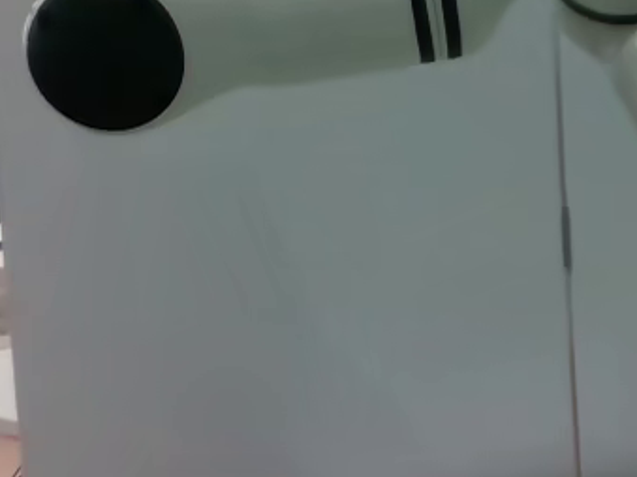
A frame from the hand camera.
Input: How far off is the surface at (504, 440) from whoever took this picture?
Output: About 77.6cm.
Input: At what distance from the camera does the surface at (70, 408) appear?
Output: 78.8cm.
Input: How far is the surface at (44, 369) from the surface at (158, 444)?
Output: Straight line: 9.1cm.
